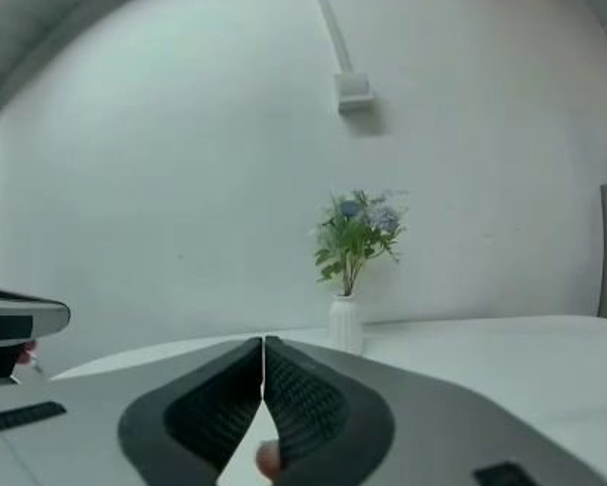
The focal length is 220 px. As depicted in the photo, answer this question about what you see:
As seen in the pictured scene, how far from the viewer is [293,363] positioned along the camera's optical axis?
0.088m

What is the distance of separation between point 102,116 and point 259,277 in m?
0.803

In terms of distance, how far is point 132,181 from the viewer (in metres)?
0.542

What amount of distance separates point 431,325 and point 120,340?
3.026ft

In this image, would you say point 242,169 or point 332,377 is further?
point 242,169

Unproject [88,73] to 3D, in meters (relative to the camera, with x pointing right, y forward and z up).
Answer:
(-0.878, 0.517, 0.711)

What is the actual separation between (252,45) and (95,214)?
74.7cm

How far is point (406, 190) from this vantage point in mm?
515

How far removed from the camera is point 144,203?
546 mm

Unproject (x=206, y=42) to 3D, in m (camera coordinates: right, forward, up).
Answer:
(-0.282, 0.500, 0.629)

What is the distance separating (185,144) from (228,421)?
2.100ft

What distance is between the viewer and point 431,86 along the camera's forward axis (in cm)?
49.1

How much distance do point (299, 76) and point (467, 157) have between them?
0.482 m

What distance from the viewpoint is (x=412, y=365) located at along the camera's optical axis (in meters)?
0.359

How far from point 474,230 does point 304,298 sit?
46.2cm

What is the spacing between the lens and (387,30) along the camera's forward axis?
0.480 m

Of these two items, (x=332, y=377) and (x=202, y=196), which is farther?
(x=202, y=196)

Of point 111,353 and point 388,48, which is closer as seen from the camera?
point 388,48

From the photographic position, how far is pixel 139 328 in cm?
57.3

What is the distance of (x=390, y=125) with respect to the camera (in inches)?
19.88

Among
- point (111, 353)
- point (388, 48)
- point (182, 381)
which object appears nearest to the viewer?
point (182, 381)

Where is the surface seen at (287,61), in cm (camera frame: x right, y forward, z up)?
(-2.6, 49.9, 49.1)

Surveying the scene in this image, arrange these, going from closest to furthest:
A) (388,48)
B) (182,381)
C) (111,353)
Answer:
1. (182,381)
2. (388,48)
3. (111,353)
